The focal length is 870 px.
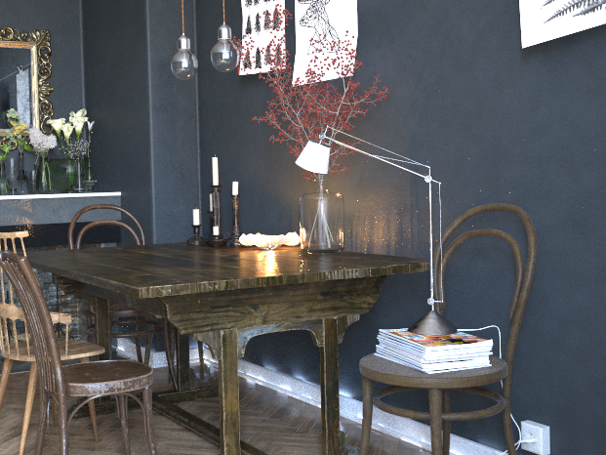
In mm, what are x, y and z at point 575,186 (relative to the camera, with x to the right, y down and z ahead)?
(820, -127, 2695)

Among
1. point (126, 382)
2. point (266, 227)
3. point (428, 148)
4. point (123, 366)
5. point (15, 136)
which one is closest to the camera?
point (126, 382)

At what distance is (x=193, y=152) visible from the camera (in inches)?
191

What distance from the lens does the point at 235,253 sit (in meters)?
3.49

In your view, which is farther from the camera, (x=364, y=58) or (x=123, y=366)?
(x=364, y=58)

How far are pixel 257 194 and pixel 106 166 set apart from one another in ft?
4.64

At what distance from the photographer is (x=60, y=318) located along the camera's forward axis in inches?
126

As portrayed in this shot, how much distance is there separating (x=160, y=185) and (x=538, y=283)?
8.18ft

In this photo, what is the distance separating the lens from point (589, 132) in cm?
264

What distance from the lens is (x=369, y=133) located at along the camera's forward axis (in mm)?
3539

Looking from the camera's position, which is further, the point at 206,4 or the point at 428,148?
the point at 206,4

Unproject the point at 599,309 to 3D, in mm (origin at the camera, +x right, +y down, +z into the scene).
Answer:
(873, 240, 2649)

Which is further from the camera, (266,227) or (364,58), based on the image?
(266,227)

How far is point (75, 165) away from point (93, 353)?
7.08 feet

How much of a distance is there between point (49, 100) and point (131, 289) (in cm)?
340

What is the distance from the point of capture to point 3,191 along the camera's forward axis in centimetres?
525

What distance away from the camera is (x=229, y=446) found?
2778 millimetres

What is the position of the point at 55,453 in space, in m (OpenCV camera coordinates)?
(-0.94, 0.86, 3.25)

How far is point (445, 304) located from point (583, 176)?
60 cm

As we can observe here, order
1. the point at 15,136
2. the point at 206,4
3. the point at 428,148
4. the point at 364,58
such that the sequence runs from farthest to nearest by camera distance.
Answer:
the point at 15,136 → the point at 206,4 → the point at 364,58 → the point at 428,148

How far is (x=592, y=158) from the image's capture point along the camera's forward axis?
2.64m

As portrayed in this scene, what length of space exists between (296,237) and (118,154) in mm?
1900

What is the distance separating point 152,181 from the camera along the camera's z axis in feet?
15.5
